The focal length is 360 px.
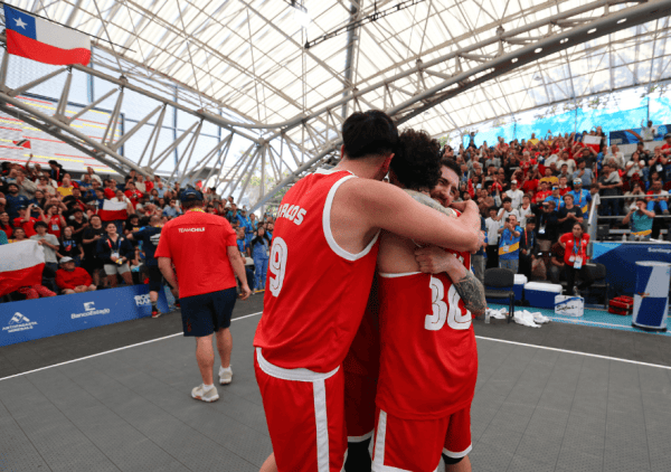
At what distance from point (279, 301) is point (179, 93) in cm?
2240

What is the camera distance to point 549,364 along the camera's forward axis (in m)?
4.12

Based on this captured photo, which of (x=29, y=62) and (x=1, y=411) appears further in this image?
(x=29, y=62)

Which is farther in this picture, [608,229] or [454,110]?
[454,110]

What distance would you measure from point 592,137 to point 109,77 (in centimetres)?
1669

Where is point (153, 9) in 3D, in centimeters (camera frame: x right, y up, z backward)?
(-699, 871, -1381)

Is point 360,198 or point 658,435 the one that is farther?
point 658,435

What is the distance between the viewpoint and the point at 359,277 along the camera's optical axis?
1.29 m

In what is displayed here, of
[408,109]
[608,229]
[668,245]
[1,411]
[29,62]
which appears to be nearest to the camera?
[1,411]

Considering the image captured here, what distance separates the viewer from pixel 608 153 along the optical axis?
1073 centimetres

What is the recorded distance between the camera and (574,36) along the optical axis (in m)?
8.96

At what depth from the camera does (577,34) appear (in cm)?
884

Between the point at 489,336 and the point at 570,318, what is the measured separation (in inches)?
87.6

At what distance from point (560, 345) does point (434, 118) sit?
26.6 meters

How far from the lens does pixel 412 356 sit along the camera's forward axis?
1.32 metres

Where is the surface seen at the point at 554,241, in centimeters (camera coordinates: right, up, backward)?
(496, -11, -815)

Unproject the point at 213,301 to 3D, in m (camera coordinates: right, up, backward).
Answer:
(-1.11, -0.59, -3.25)

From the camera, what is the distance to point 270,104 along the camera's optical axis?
69.2ft

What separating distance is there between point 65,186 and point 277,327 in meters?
11.1

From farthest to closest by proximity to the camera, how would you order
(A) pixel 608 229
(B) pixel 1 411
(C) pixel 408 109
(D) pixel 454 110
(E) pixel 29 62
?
(D) pixel 454 110 → (E) pixel 29 62 → (C) pixel 408 109 → (A) pixel 608 229 → (B) pixel 1 411

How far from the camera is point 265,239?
883 centimetres

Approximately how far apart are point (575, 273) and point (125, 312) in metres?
8.62

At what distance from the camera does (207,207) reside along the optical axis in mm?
11812
